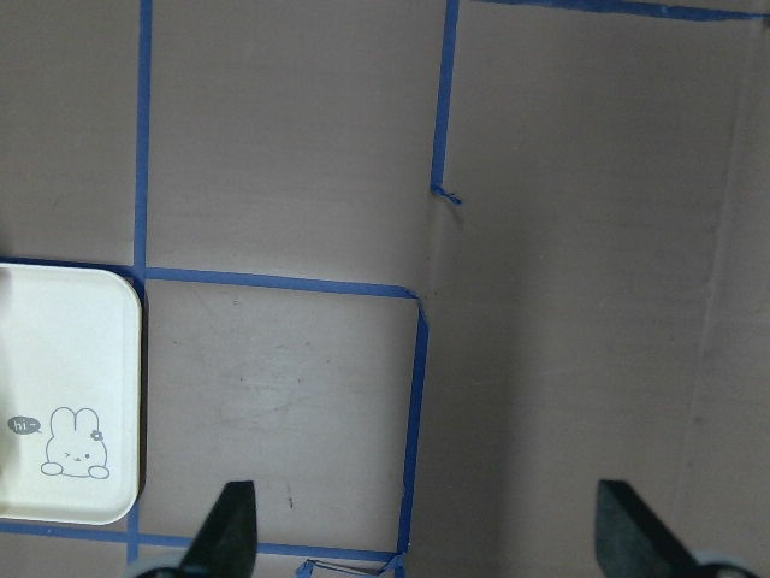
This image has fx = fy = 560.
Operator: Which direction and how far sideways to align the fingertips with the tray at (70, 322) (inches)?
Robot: Left 11.1 inches
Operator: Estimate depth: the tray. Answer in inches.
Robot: 18.4 inches
